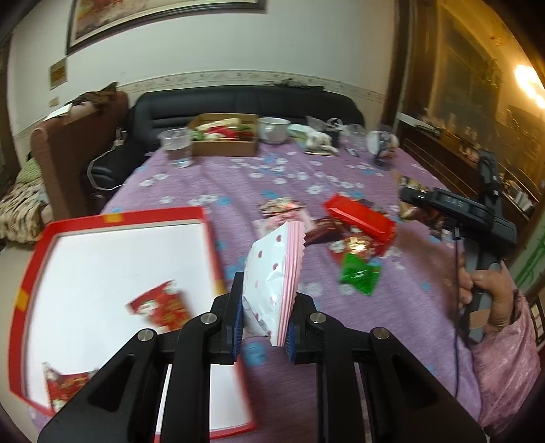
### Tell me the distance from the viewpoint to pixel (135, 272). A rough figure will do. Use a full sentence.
Pixel (135, 272) has a depth from the camera of 21 centimetres.

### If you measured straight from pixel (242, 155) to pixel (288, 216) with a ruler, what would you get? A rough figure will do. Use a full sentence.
Between pixel (242, 155) and pixel (288, 216), the distance is 26 centimetres.

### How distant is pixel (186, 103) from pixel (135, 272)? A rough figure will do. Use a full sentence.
A string stretched from pixel (135, 272) to pixel (186, 103) would measure 146 centimetres.

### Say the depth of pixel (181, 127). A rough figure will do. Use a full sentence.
The distance from the camera to pixel (181, 127) is 131 centimetres.

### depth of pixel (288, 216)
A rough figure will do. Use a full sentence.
The distance between the camera and pixel (288, 216) comes out to 29 centimetres.

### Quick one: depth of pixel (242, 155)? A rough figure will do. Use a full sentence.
Measured from the camera, pixel (242, 155) is 48 centimetres away.

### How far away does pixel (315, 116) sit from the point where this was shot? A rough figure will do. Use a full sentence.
Pixel (315, 116) sits 140 centimetres from the camera.

